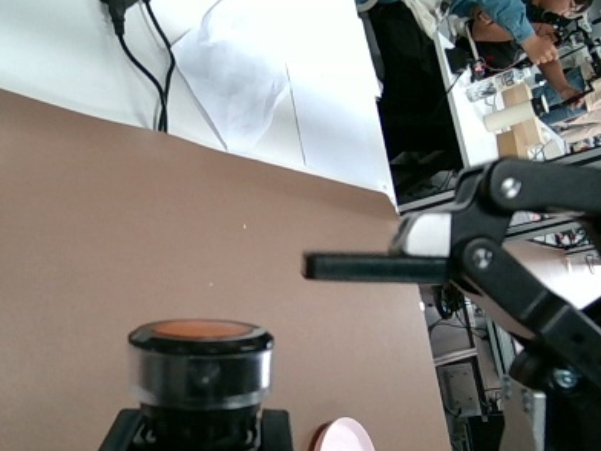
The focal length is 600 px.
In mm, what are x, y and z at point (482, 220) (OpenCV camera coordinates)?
(49, -1, 168)

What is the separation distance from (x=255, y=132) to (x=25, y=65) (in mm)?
406

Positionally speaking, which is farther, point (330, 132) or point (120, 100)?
point (330, 132)

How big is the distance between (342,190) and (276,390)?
459 millimetres

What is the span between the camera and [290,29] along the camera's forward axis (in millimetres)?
1177

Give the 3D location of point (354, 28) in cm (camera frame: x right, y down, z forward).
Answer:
(12.7, -47.4, 146.2)

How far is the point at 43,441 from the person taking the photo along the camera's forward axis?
0.528 metres

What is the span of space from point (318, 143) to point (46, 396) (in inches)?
28.85

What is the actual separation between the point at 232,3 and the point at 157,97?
0.305 m

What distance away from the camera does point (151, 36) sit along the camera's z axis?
2.694ft

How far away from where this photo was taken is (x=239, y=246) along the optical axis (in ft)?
2.810

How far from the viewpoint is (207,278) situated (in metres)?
0.781

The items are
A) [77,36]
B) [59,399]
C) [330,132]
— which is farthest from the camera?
[330,132]

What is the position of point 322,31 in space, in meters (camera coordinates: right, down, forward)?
(0.045, -0.418, 1.303)

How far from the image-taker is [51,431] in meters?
0.537

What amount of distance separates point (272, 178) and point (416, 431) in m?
0.582

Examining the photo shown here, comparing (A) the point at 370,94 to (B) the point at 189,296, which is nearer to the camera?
(B) the point at 189,296

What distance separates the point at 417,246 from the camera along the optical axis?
0.164m

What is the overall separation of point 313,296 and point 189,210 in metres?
0.298

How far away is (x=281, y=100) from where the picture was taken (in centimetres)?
107.3

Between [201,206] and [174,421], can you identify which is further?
[201,206]

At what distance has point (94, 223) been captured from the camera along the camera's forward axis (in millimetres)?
645

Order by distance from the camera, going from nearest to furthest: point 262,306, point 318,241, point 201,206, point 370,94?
point 201,206
point 262,306
point 318,241
point 370,94
